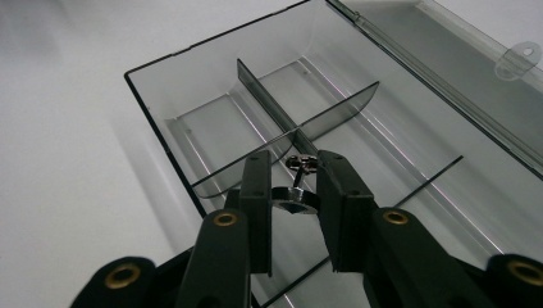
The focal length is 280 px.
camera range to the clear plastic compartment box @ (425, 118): 18 cm
